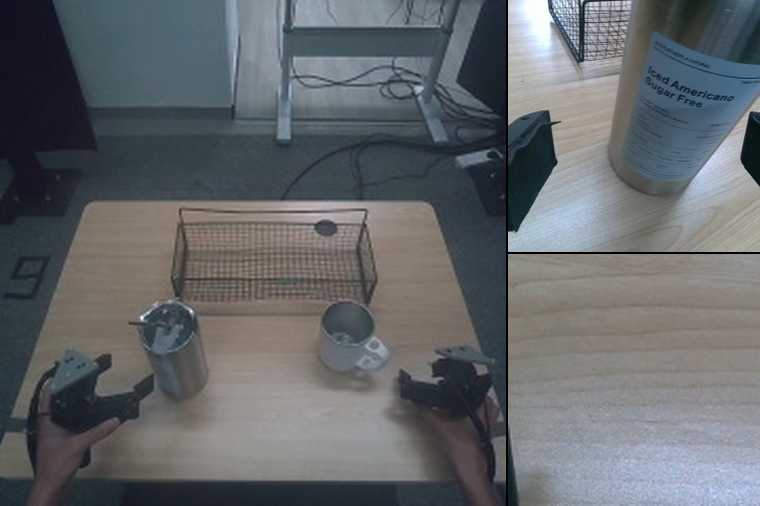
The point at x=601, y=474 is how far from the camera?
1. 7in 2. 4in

2. 4in

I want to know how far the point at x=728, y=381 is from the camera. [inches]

4in

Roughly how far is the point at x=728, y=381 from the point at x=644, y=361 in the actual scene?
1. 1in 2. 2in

1. 1in

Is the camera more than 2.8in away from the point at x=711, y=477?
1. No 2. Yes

2. Yes

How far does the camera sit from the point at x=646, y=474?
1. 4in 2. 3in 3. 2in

1. 4in

